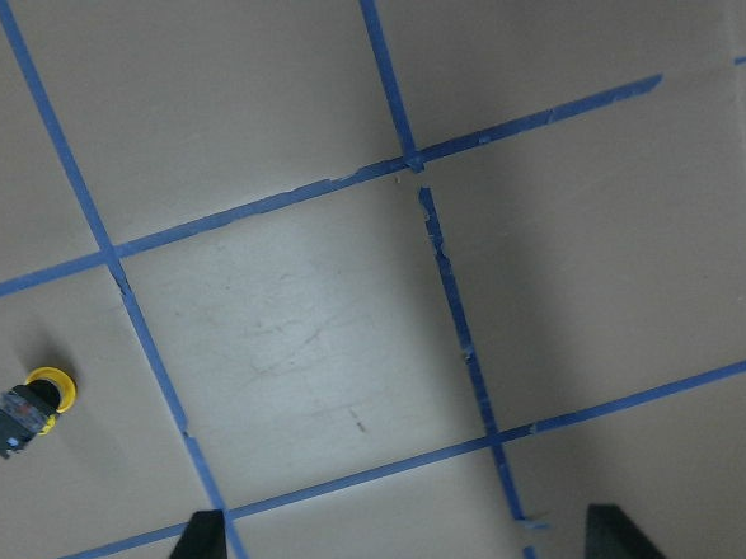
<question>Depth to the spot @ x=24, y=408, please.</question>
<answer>The depth is 41.5 centimeters.</answer>
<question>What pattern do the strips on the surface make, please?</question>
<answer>A grid of large rectangles</answer>
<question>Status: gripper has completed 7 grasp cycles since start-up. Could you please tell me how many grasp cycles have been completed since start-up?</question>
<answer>7 grasp cycles</answer>
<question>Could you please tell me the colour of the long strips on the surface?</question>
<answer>Blue</answer>
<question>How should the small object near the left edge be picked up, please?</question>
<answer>Please move the gripper over to the left, then grasp the object gently by its sides.</answer>
